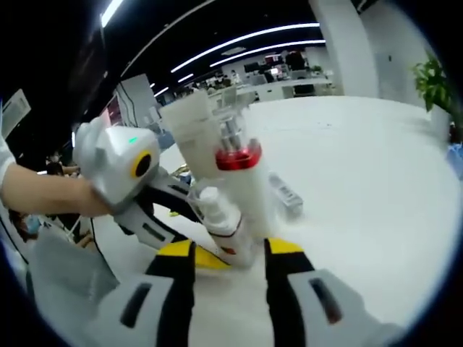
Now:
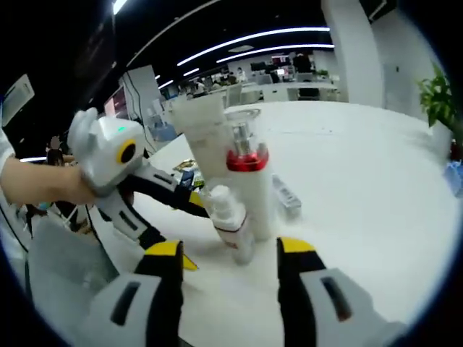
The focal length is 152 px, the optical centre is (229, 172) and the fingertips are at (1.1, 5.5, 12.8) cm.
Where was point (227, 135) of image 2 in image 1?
[214, 132]
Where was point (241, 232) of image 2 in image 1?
[238, 236]
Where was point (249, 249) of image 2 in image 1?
[249, 253]
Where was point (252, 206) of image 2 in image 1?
[247, 207]
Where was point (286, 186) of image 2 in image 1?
[286, 184]
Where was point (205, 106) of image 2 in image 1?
[190, 103]
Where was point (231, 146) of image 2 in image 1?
[219, 143]
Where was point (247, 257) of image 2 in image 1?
[247, 262]
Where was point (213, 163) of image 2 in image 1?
[202, 164]
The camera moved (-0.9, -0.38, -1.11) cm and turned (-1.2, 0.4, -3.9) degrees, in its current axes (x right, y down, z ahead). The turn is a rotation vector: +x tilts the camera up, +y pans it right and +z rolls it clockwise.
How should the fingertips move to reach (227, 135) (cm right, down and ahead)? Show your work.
Match in image 1: (214, 132)
Lens distortion: small
With the camera's turn undone = (214, 132) rotated by (1.2, -0.4, 3.9) degrees = (216, 128)
Shift in x = 216 - 227 = -11 px
Pixels from centre = 216 - 229 = -13 px
Depth = (focal length · move right - pixels from centre · move ahead) / shift = (152 · (-0.9) - (-13) · (-1.11)) / (-11) = (-136.8 - 14.43) / (-11) = -151.23 / (-11) = 13.7 cm
Right of the camera = (x - centre x) · depth / focal length = (227 - 229) · 13.7 / 152 = -0.2 cm
Down from the camera = (y - centre y) · depth / focal length = (135 - 172) · 13.7 / 152 = -3.3 cm
From the fingertips = (right, down, depth) - fingertips = (-0.2, -3.3, 13.7) - (1.1, 5.5, 12.8) = (-1.3, -8.8, 0.9) cm
Would the fingertips close on that exact spot? no
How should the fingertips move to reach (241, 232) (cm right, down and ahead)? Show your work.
Match in image 1: (238, 236)
Lens distortion: small
With the camera's turn undone = (238, 236) rotated by (1.2, -0.4, 3.9) degrees = (233, 233)
Shift in x = 233 - 241 = -8 px, too small to triangulate
Estimated depth ≈ 13.4 cm
Right of the camera ≈ 1.1 cm
Down from the camera ≈ 5.6 cm
From the fingertips = (right, down, depth) - fingertips = (1.1, 5.6, 13.4) - (1.1, 5.5, 12.8) = (0.0, 0.1, 0.6) cm
Would the fingertips close on that exact spot? maybe
